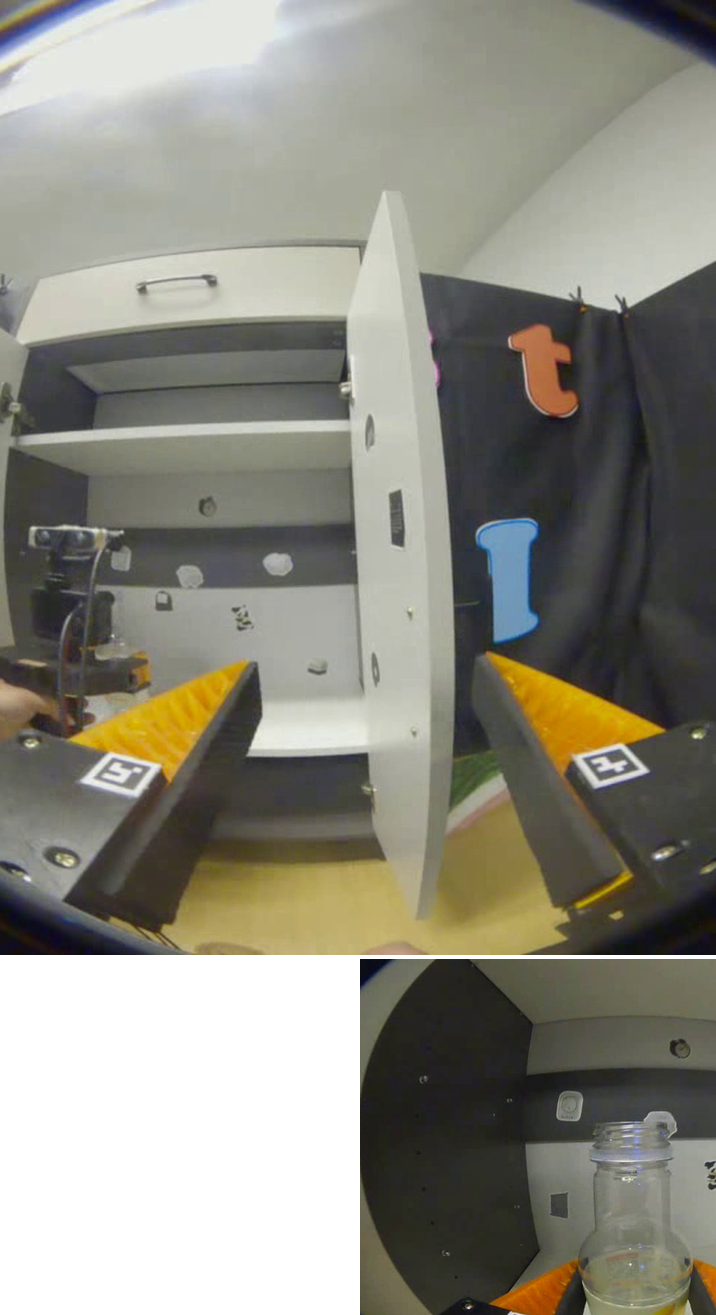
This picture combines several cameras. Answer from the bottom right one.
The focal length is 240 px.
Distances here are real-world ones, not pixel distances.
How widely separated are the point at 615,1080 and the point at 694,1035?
0.493 ft

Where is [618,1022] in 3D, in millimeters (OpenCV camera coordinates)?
(103, -204, 315)

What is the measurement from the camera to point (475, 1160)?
0.242m

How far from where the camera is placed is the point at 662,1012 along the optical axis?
0.277 metres

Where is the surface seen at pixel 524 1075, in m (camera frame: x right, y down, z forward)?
(-0.026, -0.106, 0.360)

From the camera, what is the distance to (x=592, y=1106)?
12.61 inches

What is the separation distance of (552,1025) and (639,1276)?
0.391m

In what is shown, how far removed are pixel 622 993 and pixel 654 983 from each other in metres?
0.049

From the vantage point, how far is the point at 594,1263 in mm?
99

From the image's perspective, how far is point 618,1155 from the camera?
0.090 metres

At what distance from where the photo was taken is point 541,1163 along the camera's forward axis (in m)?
0.348

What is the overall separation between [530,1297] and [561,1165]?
25.0 cm

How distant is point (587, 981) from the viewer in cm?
23.7

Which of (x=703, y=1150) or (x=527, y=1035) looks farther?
(x=527, y=1035)

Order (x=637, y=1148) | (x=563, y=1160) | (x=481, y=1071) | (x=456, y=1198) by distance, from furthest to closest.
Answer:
(x=563, y=1160)
(x=481, y=1071)
(x=456, y=1198)
(x=637, y=1148)

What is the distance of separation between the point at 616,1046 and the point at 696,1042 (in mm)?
122

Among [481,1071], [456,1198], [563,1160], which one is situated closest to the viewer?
[456,1198]

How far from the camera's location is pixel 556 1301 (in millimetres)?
88

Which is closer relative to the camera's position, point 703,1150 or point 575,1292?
point 575,1292

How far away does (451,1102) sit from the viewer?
0.208 m

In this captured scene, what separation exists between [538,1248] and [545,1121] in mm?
226

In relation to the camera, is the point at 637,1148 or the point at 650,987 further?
the point at 650,987

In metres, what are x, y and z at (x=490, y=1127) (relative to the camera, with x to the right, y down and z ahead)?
(-0.056, -0.012, 0.273)
